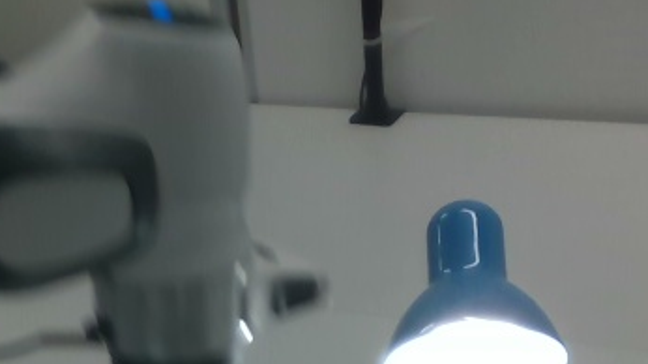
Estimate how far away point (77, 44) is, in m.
0.519
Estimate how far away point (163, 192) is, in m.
0.546
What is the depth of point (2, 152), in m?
0.496
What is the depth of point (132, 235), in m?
0.538
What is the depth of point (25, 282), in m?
0.526
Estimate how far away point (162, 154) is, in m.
0.538
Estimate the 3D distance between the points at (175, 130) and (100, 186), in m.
0.049
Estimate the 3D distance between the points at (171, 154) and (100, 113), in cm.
4.0
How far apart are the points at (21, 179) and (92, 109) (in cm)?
5.0
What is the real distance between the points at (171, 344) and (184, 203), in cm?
7.7
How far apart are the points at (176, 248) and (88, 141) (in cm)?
7.9
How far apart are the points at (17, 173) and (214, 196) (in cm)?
10.8
